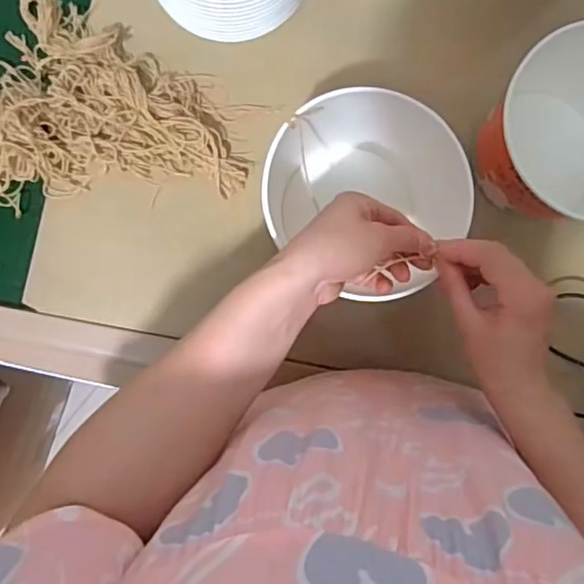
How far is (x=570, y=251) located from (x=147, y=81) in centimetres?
45.3

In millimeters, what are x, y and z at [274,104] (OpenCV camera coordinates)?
(-17, -192, 571)

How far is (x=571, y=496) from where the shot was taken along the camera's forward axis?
38.3cm

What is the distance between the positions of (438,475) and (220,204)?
0.329m

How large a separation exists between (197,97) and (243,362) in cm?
31.3

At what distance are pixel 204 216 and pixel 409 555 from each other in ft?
1.234

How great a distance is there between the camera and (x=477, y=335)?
1.303 ft

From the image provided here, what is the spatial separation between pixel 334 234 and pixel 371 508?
0.547 ft

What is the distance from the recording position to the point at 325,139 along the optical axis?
0.558 metres

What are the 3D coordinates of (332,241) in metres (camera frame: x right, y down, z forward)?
(0.027, -0.035, 0.381)

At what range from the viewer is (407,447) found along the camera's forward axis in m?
0.377

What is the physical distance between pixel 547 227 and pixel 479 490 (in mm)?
323

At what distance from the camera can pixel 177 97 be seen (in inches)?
21.80

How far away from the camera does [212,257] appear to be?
0.576 meters

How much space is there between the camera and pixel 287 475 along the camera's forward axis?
0.315 m

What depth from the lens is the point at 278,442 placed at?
0.354m

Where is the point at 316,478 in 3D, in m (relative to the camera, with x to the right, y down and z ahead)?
(0.013, 0.096, 0.315)

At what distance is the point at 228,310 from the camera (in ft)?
1.211
